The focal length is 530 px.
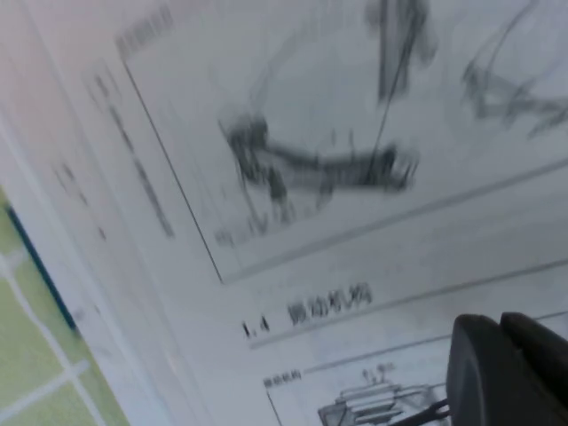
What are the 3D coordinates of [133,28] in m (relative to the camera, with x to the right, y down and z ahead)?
(-0.044, -0.057, 0.162)

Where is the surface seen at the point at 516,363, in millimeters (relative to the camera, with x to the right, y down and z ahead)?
(39, 23, 89)

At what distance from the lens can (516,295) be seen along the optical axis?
14.0cm

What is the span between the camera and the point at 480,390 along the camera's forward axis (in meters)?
0.082

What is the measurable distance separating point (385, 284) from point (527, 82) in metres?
0.063

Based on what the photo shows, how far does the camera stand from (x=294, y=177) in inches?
6.02

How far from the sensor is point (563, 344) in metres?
0.096

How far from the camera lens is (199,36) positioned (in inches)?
6.02

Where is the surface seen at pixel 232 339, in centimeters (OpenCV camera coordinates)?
(-1.5, 3.8, 17.2)

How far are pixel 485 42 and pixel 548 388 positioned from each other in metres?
0.081

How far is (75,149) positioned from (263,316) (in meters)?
0.083

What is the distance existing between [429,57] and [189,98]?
2.73 inches

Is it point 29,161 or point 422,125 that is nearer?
point 422,125

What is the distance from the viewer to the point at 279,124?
150 millimetres

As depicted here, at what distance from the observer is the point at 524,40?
0.125 meters

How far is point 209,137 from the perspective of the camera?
160mm

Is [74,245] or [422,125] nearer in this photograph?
[422,125]

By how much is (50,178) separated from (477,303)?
0.142 m

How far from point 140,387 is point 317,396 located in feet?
0.212

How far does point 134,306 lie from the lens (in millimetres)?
185

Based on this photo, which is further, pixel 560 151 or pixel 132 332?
pixel 132 332
